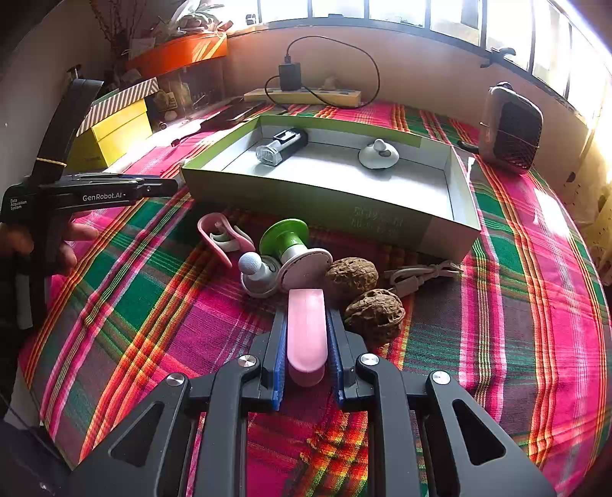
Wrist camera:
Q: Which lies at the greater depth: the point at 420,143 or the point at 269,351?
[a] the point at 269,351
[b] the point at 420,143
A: [b]
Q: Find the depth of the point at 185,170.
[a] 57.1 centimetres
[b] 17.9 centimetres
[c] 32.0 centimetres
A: [b]
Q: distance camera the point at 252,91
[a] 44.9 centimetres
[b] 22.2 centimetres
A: [a]
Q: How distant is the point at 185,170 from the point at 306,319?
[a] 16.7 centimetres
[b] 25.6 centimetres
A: [a]
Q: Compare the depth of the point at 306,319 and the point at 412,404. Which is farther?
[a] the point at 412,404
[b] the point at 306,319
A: [b]
